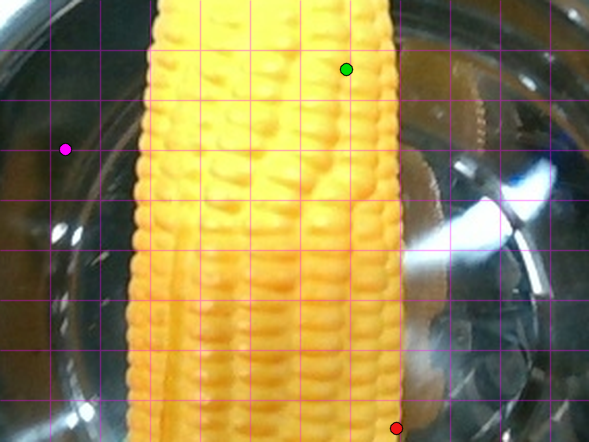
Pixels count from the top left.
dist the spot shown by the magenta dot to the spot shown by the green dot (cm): 12.6
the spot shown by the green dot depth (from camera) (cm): 11.7
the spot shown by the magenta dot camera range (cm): 22.2
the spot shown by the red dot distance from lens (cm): 12.7
